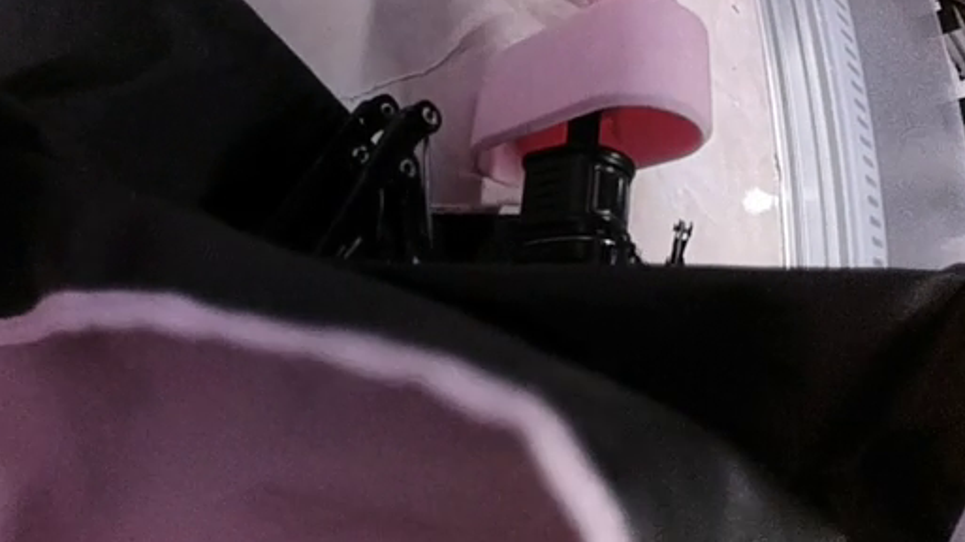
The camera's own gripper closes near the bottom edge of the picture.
What horizontal-and-vertical displacement aligns the gripper with the metal edge rail seen at (783, 42)?
A) 15.5 centimetres to the right and 3.9 centimetres up B) 15.5 centimetres to the right and 3.9 centimetres down C) 15.5 centimetres to the left and 3.9 centimetres up D) 15.5 centimetres to the left and 3.9 centimetres down
=> A
After going 10 centimetres forward, am I still short of the metal edge rail seen at (783, 42)?
A) No B) Yes
=> B
